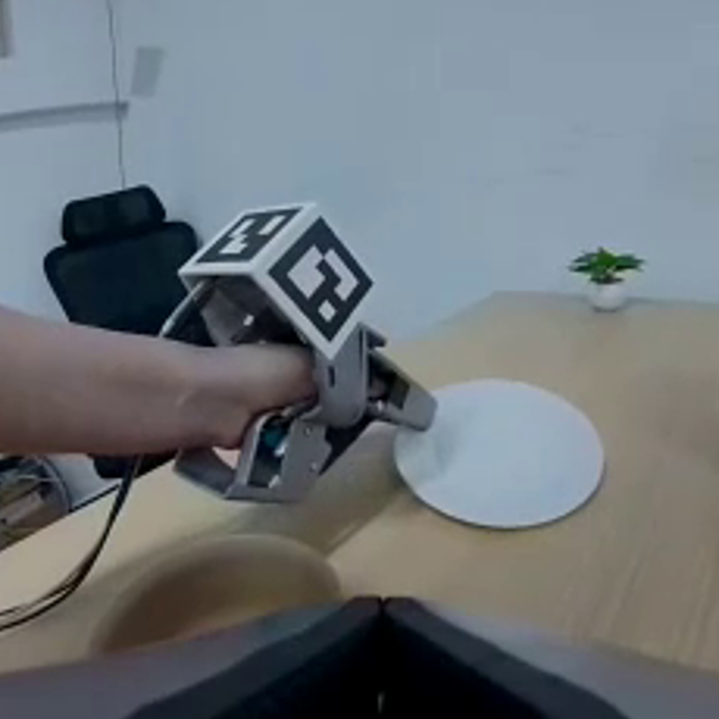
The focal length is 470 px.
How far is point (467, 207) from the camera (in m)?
0.915
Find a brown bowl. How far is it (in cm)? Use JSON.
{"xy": [198, 589], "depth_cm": 22.7}
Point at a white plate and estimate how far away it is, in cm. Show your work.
Location: (504, 454)
Edges: (395, 454), (601, 454)
Apparent span = 601 − 395 = 206 px
Actual span ≈ 15.5 cm
Depth = focal length × actual span / apparent span = 470 × 15.5 / 206 = 35.4 cm
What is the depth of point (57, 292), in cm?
137.4
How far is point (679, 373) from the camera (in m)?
0.455
